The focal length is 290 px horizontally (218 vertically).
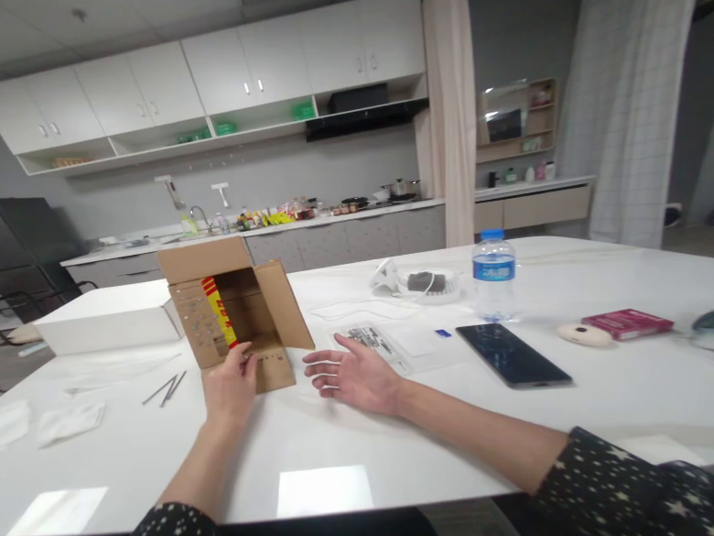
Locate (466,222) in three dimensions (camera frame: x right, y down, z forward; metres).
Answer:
(0.761, -0.442, 2.303)

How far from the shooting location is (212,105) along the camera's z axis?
6.332 ft

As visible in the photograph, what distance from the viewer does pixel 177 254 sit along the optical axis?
439 millimetres

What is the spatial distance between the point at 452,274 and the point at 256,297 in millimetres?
469

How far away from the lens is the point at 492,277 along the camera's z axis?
22.42 inches

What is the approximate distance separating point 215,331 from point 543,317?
1.998ft

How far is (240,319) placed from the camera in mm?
613

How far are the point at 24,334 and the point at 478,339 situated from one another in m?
2.34

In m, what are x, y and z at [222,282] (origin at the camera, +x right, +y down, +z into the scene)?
(-0.302, 0.045, 0.603)

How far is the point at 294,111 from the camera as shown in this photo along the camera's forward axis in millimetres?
2139

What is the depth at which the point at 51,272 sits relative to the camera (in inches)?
88.02

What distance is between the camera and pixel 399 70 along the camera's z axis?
6.604 ft

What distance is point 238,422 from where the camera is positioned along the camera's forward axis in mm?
346

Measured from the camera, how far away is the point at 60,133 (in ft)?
5.80

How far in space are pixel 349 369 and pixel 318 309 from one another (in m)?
0.32

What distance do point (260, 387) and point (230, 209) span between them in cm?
255.9

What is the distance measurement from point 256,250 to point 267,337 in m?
1.85

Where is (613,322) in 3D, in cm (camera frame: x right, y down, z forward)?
(40.2, 11.7, 57.2)

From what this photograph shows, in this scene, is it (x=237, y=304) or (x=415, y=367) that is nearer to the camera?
(x=415, y=367)
